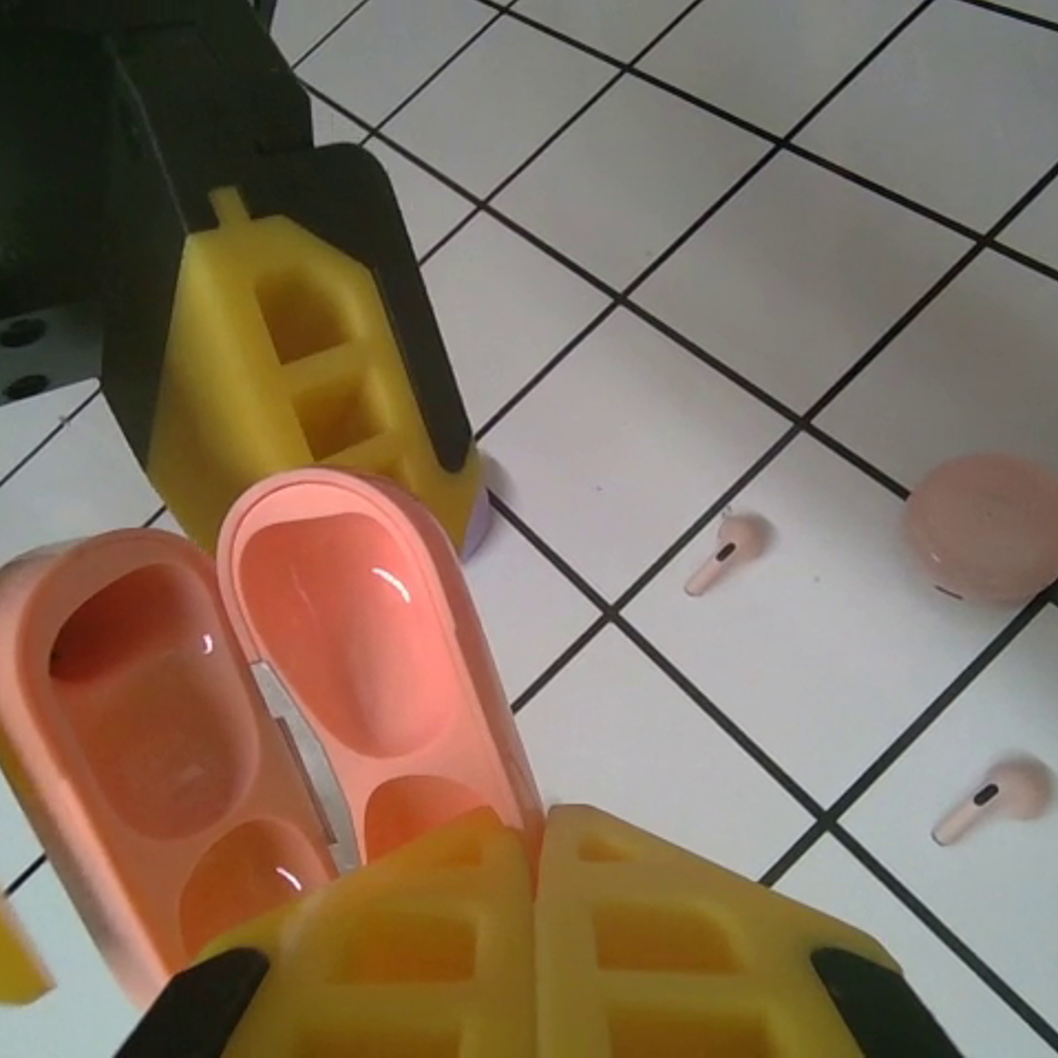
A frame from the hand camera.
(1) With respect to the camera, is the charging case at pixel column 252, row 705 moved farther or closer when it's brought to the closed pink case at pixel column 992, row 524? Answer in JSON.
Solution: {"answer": "farther"}
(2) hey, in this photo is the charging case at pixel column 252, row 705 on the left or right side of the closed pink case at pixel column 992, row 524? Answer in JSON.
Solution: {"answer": "left"}
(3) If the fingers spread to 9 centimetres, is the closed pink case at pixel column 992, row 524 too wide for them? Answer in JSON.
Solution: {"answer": false}
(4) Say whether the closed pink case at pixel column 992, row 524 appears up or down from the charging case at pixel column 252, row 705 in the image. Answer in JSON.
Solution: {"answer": "up"}
